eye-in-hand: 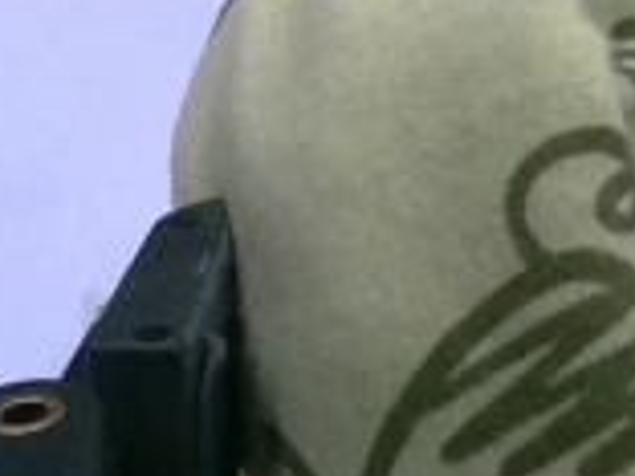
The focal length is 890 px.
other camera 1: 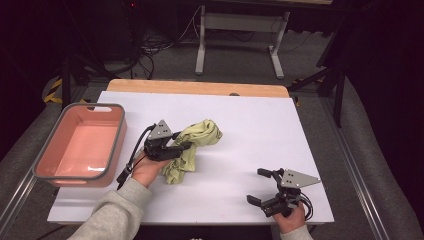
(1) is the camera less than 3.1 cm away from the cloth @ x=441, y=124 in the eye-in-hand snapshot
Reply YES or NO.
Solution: NO
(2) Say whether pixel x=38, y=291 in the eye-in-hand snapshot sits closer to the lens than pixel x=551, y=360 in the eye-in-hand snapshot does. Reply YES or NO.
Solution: NO
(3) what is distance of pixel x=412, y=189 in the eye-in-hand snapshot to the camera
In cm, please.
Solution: 7.3 cm
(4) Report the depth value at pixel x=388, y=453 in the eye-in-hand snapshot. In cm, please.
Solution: 7.3 cm
